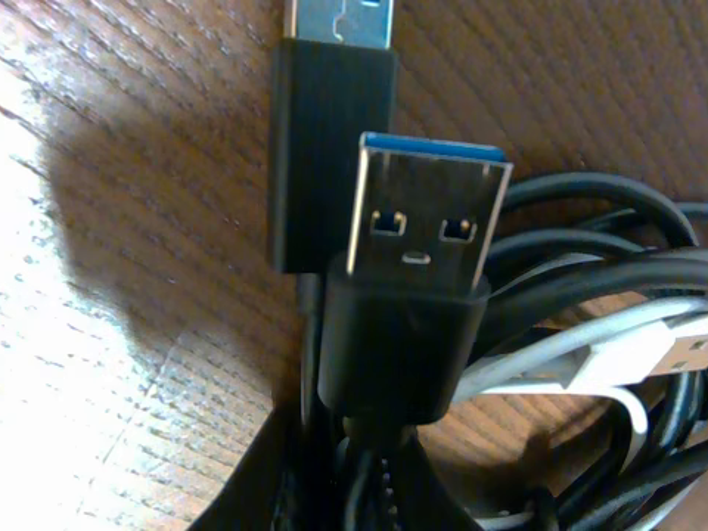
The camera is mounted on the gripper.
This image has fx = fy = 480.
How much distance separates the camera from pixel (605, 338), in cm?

8.1 cm

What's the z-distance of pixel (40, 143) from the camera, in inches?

2.4 in

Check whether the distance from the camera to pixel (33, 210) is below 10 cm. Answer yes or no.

yes

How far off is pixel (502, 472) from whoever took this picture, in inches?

4.9 in

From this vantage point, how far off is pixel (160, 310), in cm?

7.7 cm

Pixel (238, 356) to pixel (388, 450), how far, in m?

0.031 m

